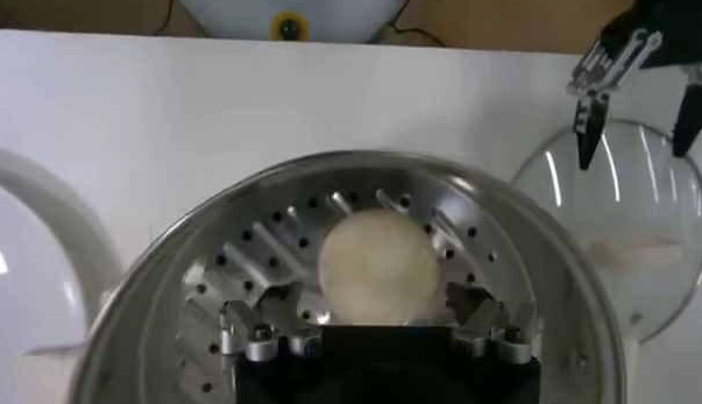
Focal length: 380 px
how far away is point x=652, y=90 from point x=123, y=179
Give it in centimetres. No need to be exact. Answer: Approx. 58 cm.
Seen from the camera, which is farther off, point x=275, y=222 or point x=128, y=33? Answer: Point x=128, y=33.
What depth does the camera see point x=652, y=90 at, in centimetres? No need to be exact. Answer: Approx. 43 cm.
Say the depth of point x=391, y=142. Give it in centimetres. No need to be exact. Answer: Approx. 40 cm.
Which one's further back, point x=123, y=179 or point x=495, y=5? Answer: Point x=495, y=5.
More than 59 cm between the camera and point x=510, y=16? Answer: Yes.
